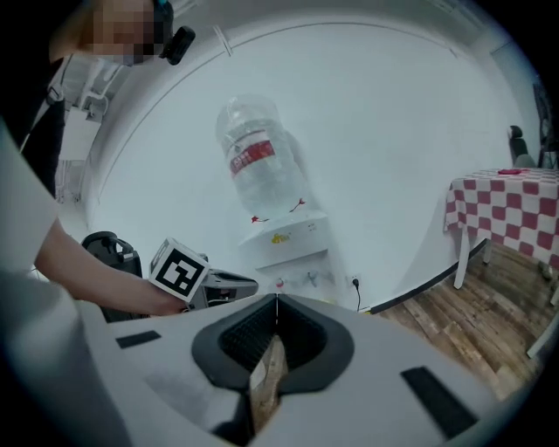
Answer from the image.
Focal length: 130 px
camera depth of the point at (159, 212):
77 centimeters
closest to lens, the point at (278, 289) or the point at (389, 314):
the point at (278, 289)
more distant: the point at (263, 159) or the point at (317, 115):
the point at (317, 115)
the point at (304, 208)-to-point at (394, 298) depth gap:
20 centimeters
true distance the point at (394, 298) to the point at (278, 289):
86 centimeters
